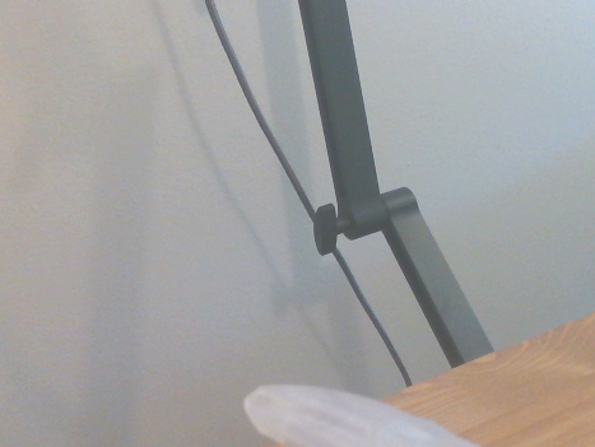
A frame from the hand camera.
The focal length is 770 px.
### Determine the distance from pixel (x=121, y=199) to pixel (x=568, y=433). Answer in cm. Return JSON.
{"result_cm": 42.3}

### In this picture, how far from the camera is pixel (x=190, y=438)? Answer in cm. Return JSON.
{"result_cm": 78.8}

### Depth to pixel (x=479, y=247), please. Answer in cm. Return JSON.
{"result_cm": 86.9}

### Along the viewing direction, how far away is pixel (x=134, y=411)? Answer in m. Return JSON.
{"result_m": 0.746}

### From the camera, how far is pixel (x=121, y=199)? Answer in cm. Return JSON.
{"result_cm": 66.4}

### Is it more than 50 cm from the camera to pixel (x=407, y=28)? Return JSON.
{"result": true}

